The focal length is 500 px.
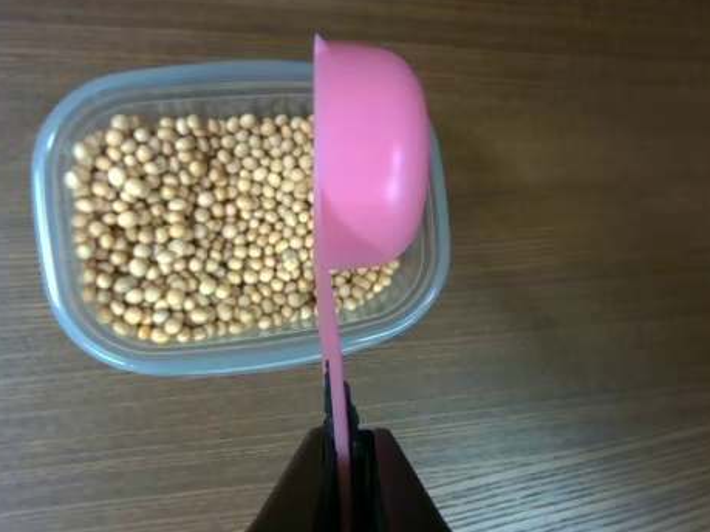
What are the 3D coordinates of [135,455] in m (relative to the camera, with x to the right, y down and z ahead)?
(-0.112, 0.096, 0.252)

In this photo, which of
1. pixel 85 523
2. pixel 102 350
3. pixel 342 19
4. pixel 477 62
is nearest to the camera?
pixel 102 350

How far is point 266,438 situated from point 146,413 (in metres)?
0.063

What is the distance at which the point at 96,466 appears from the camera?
0.812 feet

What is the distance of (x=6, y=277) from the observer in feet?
0.782

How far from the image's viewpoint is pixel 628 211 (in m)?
0.329

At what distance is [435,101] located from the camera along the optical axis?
0.296 metres

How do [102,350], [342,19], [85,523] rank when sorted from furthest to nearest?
1. [342,19]
2. [85,523]
3. [102,350]

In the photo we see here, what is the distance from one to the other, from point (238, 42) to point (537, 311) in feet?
0.766

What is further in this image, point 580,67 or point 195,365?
point 580,67

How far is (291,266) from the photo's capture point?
0.757 ft

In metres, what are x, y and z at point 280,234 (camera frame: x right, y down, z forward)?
(-0.034, -0.015, 0.234)

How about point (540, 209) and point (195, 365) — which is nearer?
point (195, 365)

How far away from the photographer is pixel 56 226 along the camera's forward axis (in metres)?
0.180

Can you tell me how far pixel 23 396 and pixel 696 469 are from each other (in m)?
0.415

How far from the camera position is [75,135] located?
18.4 centimetres

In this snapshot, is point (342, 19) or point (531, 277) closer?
point (342, 19)

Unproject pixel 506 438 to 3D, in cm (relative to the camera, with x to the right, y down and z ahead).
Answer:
(9.3, 10.5, 30.5)

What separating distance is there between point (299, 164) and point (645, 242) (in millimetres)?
240

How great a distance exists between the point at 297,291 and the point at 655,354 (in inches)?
9.98

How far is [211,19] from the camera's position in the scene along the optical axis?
26.4 centimetres

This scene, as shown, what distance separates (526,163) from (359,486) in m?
0.271

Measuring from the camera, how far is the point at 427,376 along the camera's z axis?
29.2cm
